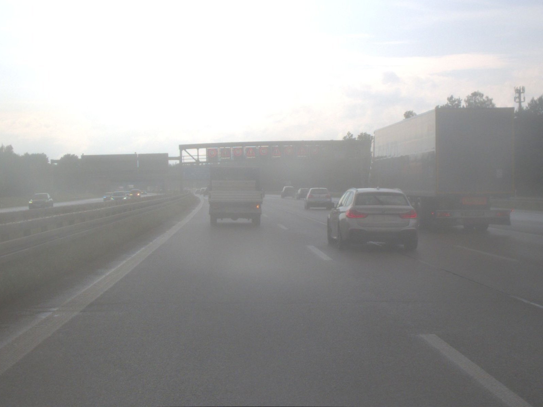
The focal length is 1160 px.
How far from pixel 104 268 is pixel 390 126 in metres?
17.4

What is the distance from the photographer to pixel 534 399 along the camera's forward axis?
25.8 ft

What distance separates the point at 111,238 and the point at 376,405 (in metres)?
20.3

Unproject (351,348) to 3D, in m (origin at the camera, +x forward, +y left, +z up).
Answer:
(10.47, -0.71, -1.29)

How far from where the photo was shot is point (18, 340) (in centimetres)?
1070

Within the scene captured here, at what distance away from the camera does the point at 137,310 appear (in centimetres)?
1339

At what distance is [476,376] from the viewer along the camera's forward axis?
890 cm

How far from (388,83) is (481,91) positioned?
9.34ft

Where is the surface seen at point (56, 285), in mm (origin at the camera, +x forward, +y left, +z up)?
(16607, 3073, -1166)

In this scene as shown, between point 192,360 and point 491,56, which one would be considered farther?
point 491,56

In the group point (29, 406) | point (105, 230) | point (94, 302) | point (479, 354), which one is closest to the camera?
point (29, 406)

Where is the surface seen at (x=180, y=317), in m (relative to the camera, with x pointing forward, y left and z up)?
(12.57, 0.98, -1.23)

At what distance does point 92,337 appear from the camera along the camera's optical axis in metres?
11.3

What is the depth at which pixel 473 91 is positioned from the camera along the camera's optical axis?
118 feet

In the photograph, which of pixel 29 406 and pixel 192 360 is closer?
pixel 29 406

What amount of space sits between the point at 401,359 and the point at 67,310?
16.9 ft

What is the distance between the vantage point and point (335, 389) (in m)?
8.21

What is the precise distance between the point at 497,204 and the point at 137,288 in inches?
869

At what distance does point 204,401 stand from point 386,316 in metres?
5.30

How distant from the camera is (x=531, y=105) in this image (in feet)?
118

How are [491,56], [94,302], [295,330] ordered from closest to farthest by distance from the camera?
[295,330], [94,302], [491,56]

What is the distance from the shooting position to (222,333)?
11.2 metres

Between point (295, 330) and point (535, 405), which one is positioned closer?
point (535, 405)
